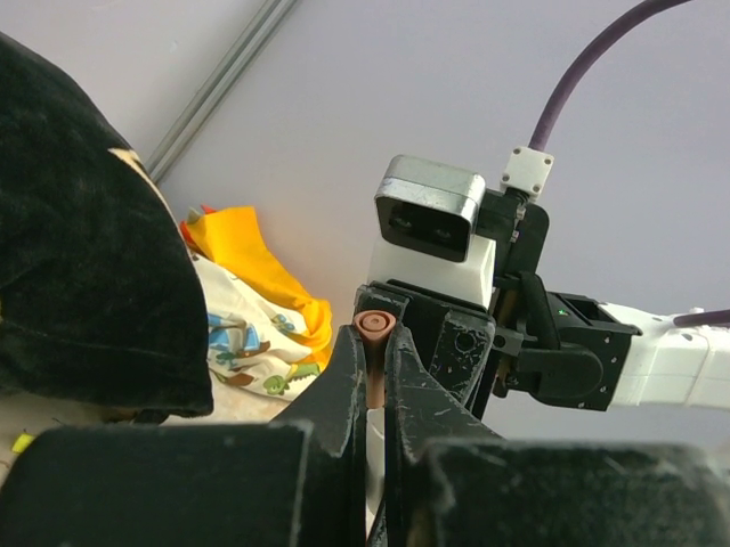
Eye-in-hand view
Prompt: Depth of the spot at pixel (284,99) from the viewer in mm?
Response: 801 mm.

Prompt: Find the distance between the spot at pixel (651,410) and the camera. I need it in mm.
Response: 655 mm.

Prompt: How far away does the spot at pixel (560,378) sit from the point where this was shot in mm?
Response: 288 mm.

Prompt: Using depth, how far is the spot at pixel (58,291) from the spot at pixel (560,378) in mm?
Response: 295 mm.

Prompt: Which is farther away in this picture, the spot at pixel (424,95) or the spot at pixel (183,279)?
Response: The spot at pixel (424,95).

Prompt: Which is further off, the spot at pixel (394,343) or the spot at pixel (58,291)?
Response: The spot at pixel (58,291).

